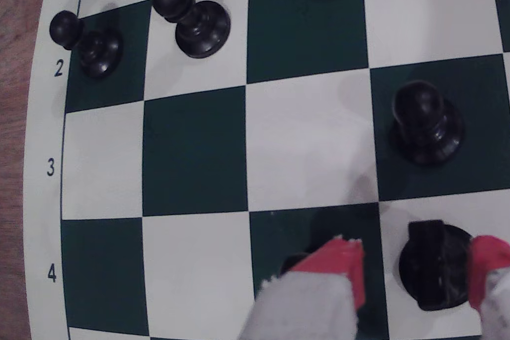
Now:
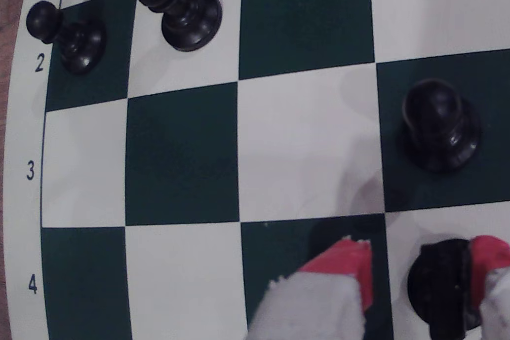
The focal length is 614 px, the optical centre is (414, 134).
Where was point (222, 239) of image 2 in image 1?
[232, 227]
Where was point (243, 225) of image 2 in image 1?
[251, 214]
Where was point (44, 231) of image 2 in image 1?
[64, 223]
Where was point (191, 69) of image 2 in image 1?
[203, 74]
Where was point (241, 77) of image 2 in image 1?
[249, 81]
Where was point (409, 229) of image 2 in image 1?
[400, 216]
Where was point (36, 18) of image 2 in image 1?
[59, 27]
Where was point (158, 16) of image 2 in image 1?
[172, 26]
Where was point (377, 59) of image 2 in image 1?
[371, 65]
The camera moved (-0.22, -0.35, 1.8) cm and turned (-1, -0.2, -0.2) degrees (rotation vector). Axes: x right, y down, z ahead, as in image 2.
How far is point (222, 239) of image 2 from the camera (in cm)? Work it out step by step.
In image 1: (232, 227)
Lens distortion: too large to triangulate
Estimated depth ≈ 14.7 cm
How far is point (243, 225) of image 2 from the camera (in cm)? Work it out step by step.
In image 1: (251, 214)
Lens distortion: too large to triangulate
Estimated depth ≈ 14.7 cm
